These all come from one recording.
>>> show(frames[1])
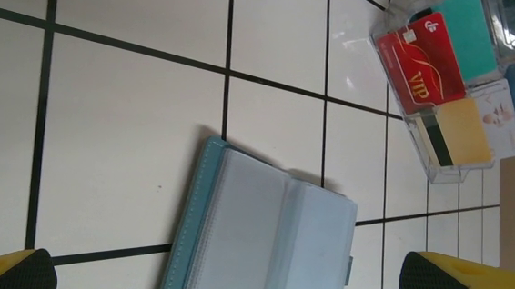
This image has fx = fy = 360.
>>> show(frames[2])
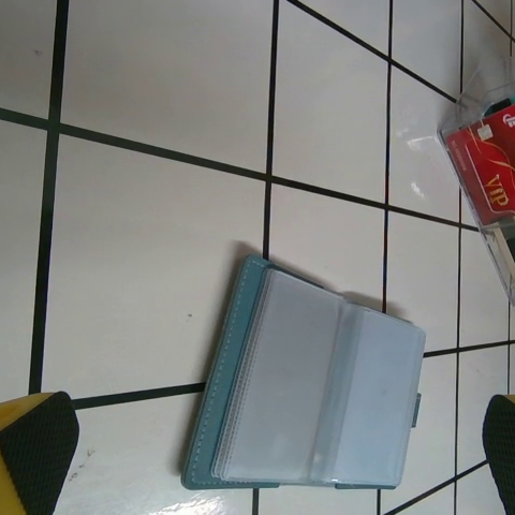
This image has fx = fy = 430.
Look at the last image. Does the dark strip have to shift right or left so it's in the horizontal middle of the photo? right
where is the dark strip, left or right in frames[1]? left
